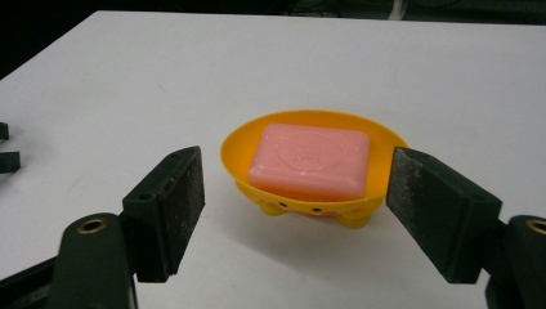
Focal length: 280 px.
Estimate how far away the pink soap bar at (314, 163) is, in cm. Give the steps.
Physical size ≈ 7.4 cm
Edge pixels: (252, 158), (366, 168)
Size in pixels = √((366 − 252)² + (168 − 158)²) = 114 px
Depth = focal length × physical size ÷ size in pixels = 280 × 7.4 ÷ 114 = 18.2 cm
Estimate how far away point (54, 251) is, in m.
0.246
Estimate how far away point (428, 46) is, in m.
0.309
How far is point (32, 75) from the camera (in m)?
0.449
